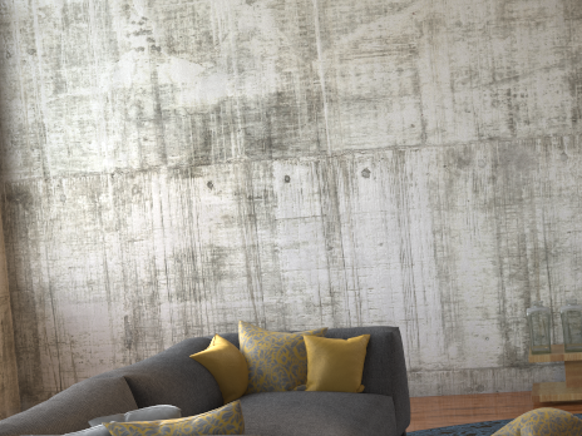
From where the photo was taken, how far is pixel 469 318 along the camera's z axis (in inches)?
319

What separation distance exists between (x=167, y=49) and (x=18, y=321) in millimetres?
2440

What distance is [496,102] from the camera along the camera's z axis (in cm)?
801

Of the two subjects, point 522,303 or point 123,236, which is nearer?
point 522,303

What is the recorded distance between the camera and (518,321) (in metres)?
8.03

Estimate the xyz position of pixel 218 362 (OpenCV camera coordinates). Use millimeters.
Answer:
(-359, 729, 5626)

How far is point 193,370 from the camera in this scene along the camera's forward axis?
18.0 feet

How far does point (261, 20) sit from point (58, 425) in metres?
4.80

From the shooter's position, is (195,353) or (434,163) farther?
(434,163)

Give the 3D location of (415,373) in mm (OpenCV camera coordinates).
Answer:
(930, 1165, 8218)

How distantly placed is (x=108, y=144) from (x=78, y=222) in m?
0.65

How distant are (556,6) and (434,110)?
3.75ft

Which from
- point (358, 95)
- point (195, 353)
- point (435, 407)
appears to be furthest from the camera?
point (358, 95)

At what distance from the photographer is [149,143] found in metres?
8.63

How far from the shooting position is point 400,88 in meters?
8.16

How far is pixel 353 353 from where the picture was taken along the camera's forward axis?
223 inches

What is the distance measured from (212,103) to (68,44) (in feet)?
4.03

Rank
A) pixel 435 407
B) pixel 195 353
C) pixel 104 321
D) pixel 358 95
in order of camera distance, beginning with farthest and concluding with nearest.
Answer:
1. pixel 104 321
2. pixel 358 95
3. pixel 435 407
4. pixel 195 353

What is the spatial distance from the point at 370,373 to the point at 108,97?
3873 millimetres

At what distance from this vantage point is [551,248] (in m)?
7.95

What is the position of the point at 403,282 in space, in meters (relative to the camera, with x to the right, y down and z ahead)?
(0.83, 0.48, 8.22)

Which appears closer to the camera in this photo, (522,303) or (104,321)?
(522,303)

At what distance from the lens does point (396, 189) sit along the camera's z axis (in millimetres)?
8202
